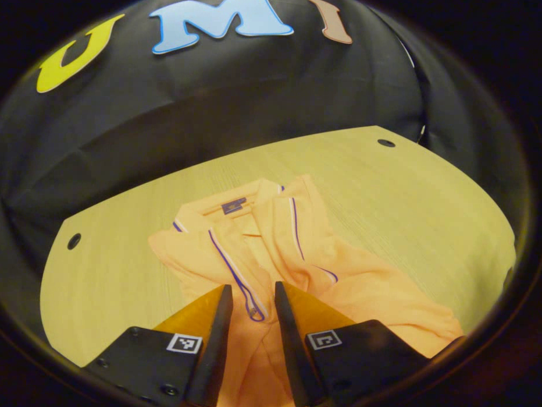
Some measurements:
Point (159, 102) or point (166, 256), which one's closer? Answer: point (166, 256)
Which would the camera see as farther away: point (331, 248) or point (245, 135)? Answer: point (245, 135)
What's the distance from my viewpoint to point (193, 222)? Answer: approximately 0.276m
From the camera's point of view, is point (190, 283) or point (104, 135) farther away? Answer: point (104, 135)
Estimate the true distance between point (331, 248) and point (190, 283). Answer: approximately 0.169m
